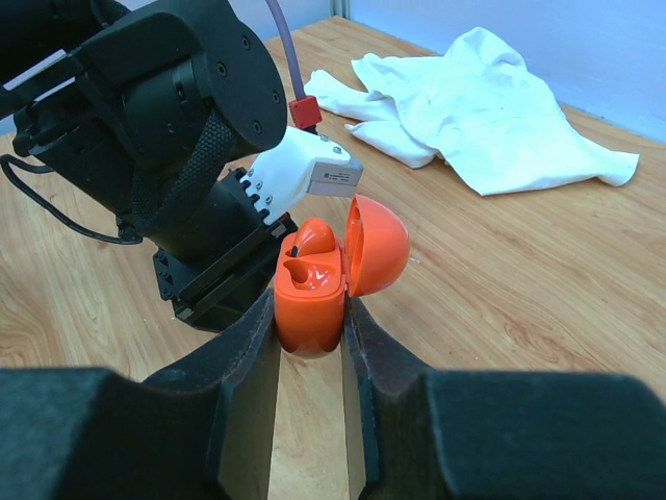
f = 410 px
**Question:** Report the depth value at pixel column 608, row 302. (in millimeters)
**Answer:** 342 millimeters

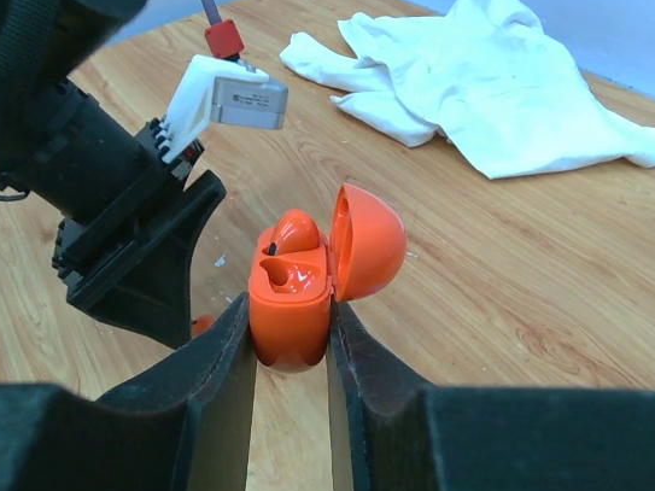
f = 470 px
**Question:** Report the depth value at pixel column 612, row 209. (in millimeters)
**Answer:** 411 millimeters

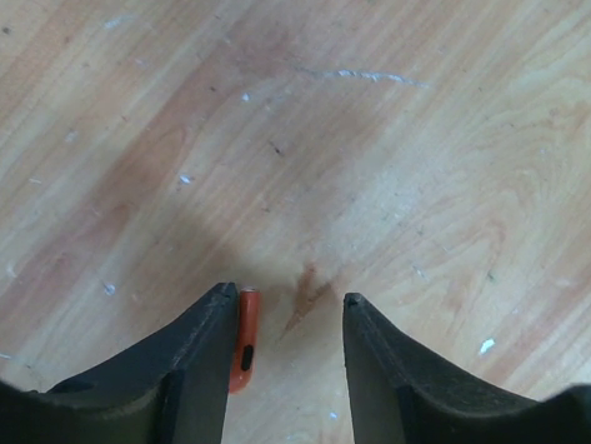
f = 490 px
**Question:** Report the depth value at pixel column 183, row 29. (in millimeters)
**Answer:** 135 millimeters

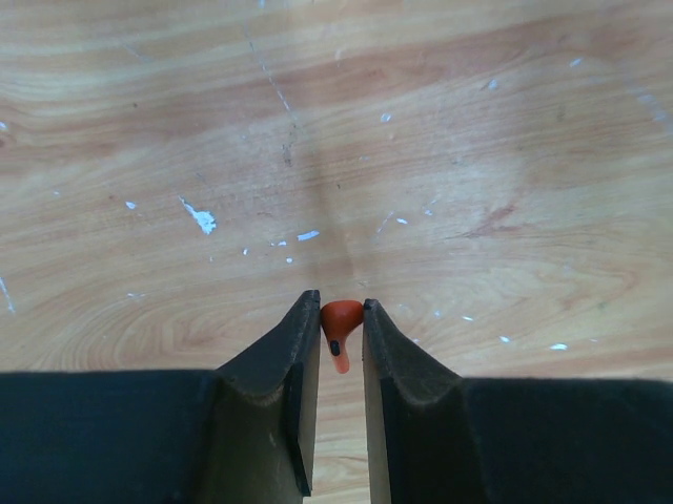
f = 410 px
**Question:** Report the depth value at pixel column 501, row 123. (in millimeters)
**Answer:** 151 millimeters

